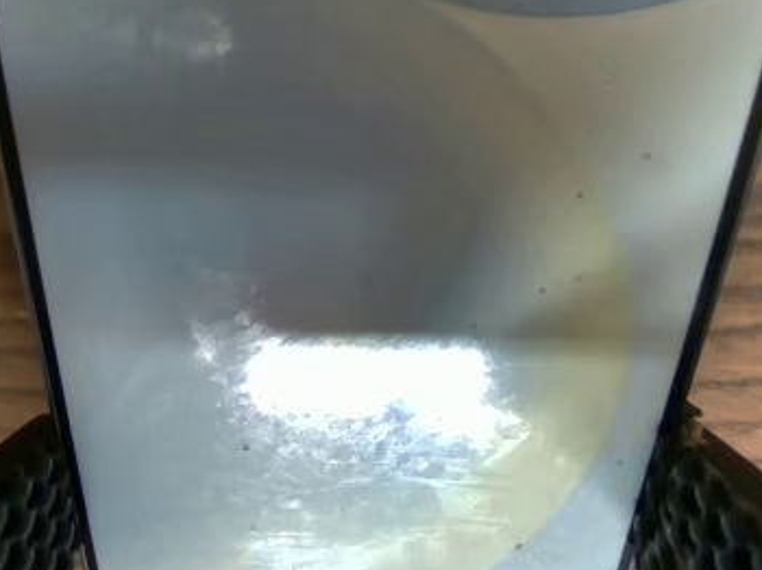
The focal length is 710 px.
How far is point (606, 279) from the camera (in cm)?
7.4
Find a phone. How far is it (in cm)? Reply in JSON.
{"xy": [384, 42], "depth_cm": 6.4}
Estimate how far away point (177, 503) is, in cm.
8.9
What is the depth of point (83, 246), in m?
0.073
